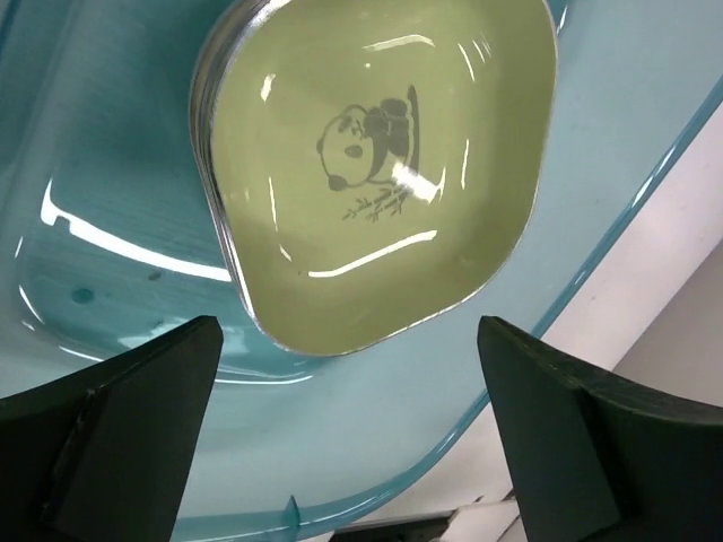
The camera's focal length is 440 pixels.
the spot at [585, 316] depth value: 44 centimetres
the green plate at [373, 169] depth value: 22 centimetres
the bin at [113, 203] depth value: 17 centimetres
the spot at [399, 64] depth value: 19 centimetres
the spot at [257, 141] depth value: 18 centimetres
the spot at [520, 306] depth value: 36 centimetres
